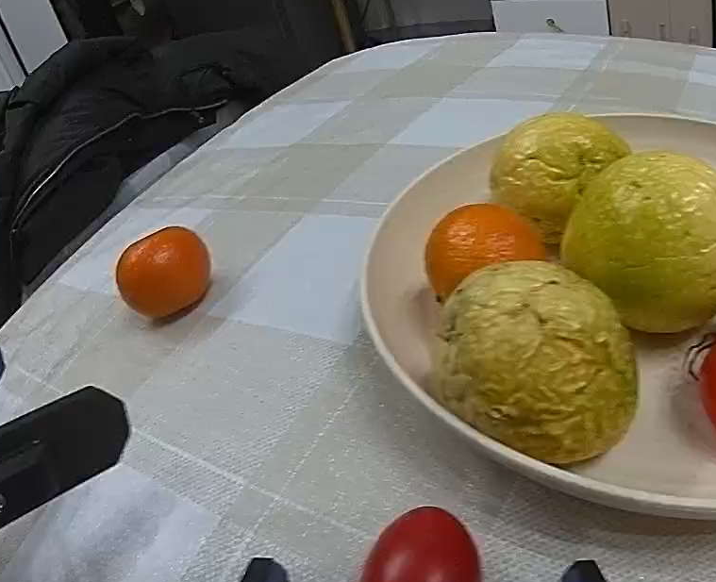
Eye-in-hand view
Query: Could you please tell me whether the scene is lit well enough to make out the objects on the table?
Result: Yes, the lighting is bright enough to see the objects on the table clearly.
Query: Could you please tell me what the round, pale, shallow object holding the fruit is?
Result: A plate or shallow bowl
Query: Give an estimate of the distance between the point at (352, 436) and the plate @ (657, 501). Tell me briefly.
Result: Best guess: 3.8 in.
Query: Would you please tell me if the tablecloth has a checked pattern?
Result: Yes, it does.
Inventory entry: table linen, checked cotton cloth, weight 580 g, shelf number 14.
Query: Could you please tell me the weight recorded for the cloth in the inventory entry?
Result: 580 g
